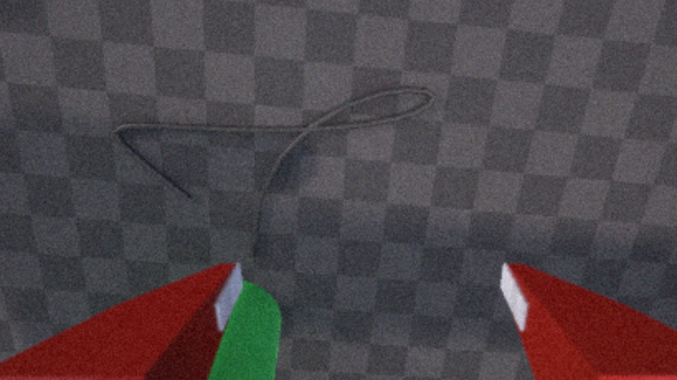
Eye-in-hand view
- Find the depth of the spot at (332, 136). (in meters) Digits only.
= 0.216
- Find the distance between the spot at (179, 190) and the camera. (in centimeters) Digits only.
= 23.1
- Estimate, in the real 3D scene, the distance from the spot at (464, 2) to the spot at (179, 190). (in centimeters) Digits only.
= 17.6
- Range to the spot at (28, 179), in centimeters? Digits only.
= 23.8
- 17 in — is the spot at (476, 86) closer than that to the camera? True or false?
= True
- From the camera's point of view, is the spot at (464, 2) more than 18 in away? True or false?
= False
